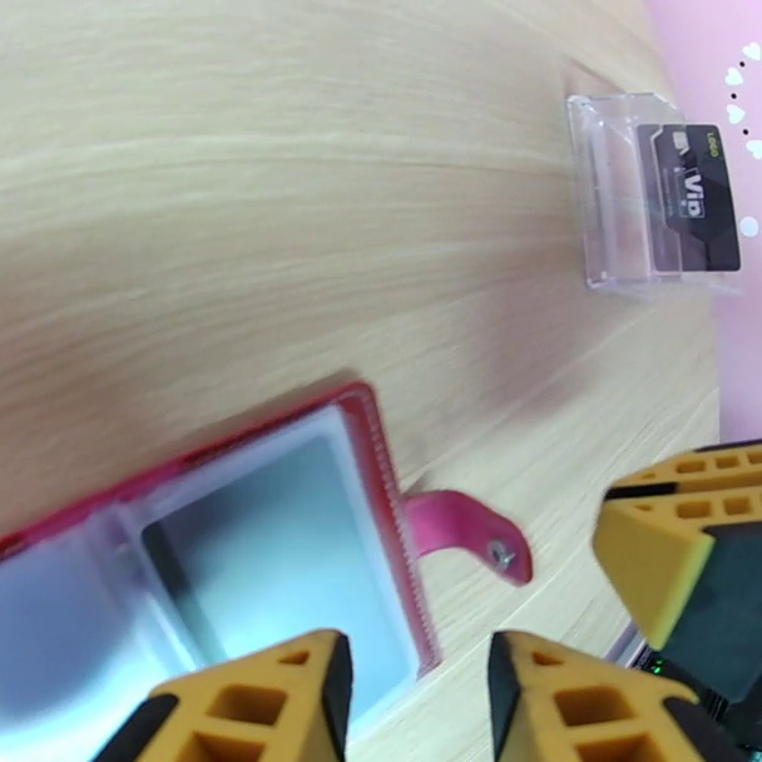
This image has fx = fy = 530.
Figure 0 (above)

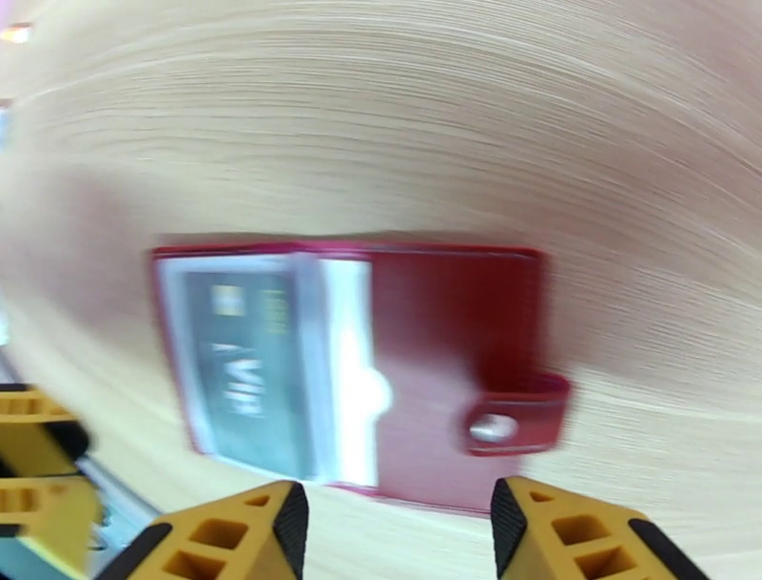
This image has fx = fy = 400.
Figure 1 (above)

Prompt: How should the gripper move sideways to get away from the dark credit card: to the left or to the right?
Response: right

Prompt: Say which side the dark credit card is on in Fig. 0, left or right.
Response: right

